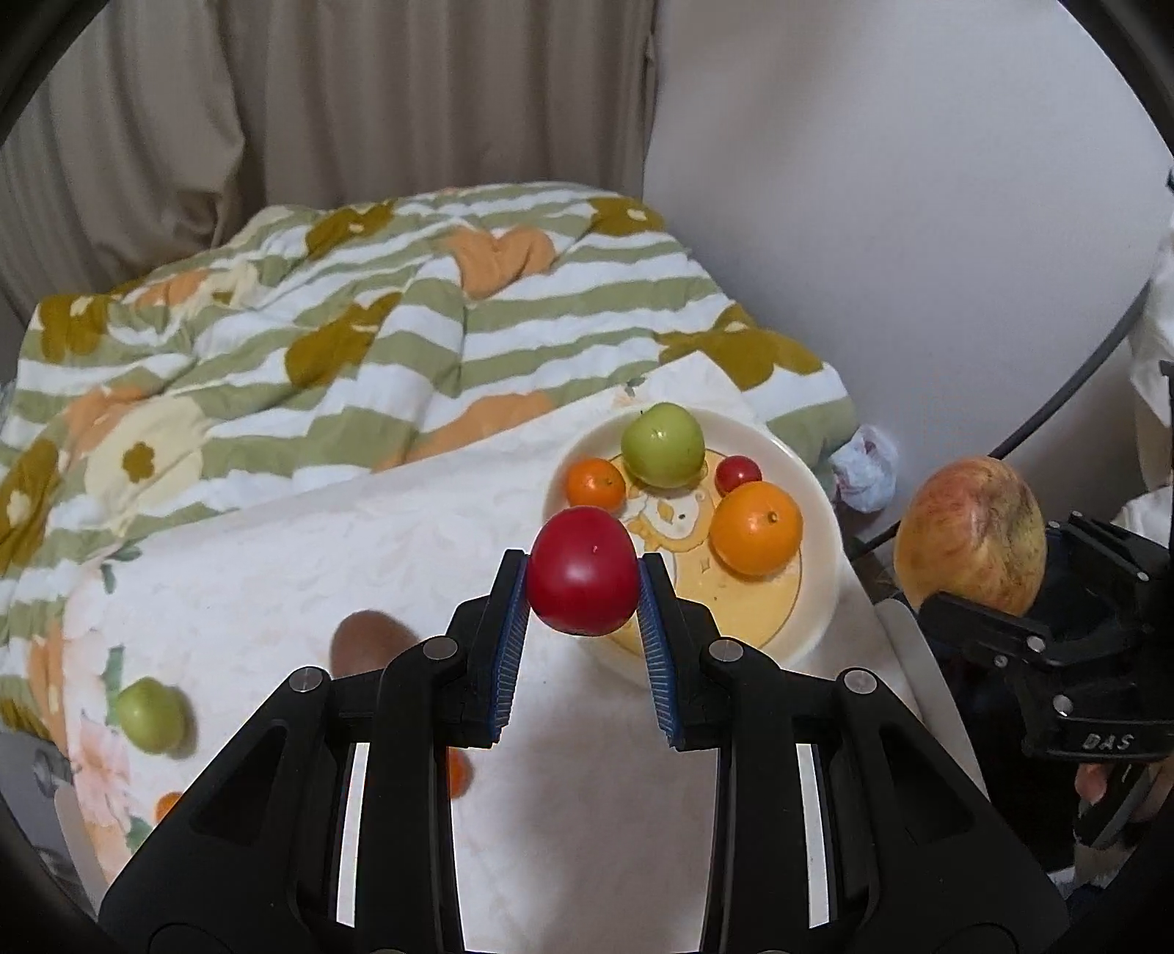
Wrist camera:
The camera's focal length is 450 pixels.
If the green apple at <662, 445> and the small red fruit at <584, 569> were towed in a line straight toward the camera, would the small red fruit at <584, 569> be in front?
Yes.
Would the cream plate at <815, 514> sit on the left once the photo is rotated through 180 degrees?
Yes.
